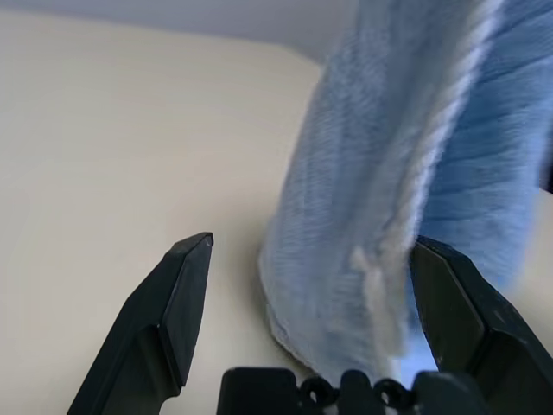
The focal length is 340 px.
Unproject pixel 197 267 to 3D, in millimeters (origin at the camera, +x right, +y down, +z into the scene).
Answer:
(-24, 17, 102)

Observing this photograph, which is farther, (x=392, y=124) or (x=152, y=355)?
(x=392, y=124)

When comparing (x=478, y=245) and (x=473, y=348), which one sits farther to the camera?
(x=478, y=245)

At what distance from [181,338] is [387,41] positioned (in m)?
0.119

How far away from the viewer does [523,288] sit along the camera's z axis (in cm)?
33.1

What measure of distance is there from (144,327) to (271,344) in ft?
0.534

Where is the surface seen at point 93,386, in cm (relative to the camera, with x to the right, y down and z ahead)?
(-3.2, 3.1, 5.9)

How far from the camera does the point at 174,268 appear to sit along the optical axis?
3.51 inches

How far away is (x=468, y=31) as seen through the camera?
0.322 ft

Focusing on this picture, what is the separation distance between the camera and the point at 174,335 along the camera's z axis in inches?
3.09

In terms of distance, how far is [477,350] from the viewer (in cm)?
7.5

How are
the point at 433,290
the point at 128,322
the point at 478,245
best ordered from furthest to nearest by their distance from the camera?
the point at 478,245 > the point at 433,290 > the point at 128,322

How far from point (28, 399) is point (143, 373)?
14.4 cm

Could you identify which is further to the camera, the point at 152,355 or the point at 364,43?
the point at 364,43

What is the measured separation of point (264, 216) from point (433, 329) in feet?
0.763

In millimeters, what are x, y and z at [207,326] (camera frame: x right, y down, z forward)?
(-44, 75, 218)

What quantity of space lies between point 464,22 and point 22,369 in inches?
9.54

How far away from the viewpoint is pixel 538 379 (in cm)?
6.4

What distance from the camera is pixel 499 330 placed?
0.071 m

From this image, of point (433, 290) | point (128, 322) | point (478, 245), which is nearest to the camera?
point (128, 322)

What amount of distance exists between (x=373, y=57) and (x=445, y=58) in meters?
0.029

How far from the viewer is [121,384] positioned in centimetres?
6.2

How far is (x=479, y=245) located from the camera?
0.161 metres
